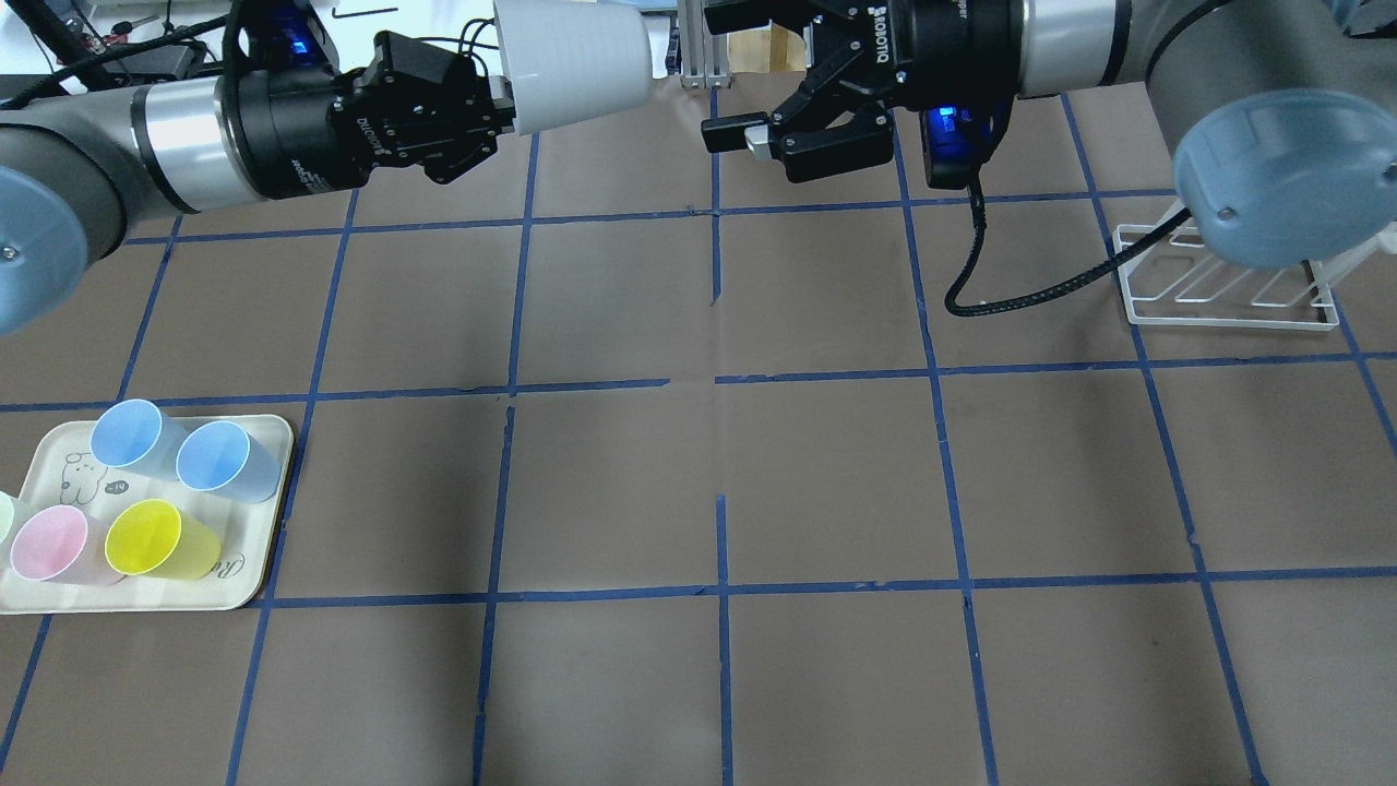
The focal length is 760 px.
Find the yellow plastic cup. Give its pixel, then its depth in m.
(147, 537), 0.804 m
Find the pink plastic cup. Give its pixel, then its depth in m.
(55, 543), 0.796 m
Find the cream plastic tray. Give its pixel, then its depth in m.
(245, 530), 0.835 m
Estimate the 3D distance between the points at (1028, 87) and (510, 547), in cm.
65.0
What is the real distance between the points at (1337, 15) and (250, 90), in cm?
56.5
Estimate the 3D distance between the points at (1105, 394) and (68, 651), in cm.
114.9
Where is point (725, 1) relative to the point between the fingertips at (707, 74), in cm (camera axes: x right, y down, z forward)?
1.1, -4.6, 0.5
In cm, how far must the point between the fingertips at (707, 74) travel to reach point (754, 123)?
5.8
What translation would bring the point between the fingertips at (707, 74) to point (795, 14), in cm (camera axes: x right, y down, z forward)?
5.2, -3.5, -0.1
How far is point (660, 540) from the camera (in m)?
0.81
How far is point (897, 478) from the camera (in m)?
0.83
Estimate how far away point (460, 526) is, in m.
0.83
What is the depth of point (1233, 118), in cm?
31.9
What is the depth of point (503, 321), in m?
0.94
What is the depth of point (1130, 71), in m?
0.40
